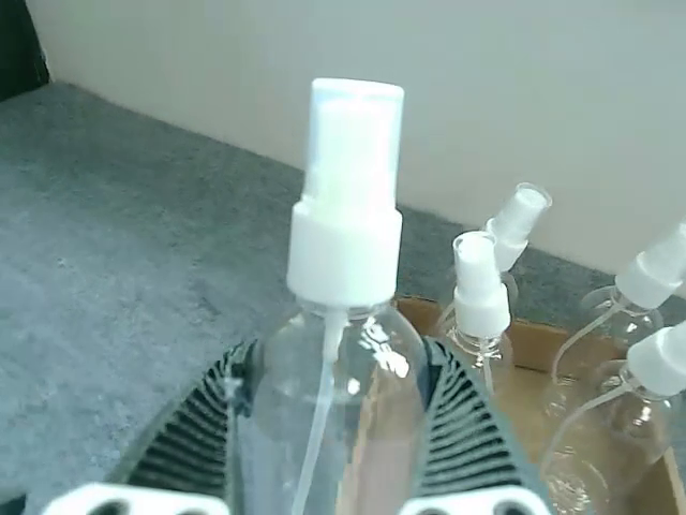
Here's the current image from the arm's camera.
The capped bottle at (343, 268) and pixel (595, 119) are thirty-two centimetres apart.
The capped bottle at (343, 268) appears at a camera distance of nine centimetres.
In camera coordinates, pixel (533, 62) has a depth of thirty-four centimetres.
